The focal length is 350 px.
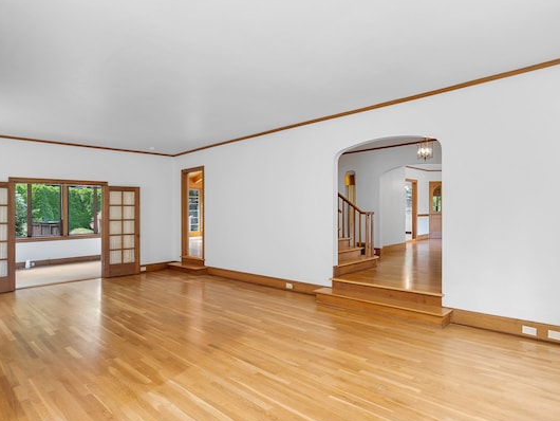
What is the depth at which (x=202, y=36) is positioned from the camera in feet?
9.93

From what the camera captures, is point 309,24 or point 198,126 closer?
point 309,24

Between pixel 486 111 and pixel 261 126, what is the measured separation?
11.6ft

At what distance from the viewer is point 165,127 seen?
20.4ft

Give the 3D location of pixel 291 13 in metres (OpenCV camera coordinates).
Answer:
(0.08, -1.50, 2.69)

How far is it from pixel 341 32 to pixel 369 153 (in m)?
6.44

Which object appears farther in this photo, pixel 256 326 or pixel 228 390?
pixel 256 326

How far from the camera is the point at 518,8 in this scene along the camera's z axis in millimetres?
2674

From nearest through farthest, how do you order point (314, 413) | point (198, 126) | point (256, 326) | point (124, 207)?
point (314, 413)
point (256, 326)
point (198, 126)
point (124, 207)

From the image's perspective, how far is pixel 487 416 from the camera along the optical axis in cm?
238

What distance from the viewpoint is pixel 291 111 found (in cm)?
539

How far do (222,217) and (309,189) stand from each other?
8.21 feet

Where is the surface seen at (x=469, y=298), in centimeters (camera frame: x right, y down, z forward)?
(230, 107, 422)

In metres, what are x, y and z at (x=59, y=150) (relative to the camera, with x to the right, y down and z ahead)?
(-4.58, -1.24, 7.32)

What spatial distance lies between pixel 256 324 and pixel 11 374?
247 cm

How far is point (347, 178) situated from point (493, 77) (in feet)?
18.7

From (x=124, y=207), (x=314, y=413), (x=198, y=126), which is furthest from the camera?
(x=124, y=207)

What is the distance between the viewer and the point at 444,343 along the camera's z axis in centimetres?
369

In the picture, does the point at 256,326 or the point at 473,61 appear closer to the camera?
the point at 473,61

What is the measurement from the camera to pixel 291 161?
20.7 ft

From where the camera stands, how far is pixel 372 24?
2.88 m

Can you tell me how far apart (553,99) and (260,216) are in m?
4.74

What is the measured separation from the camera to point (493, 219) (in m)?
4.05
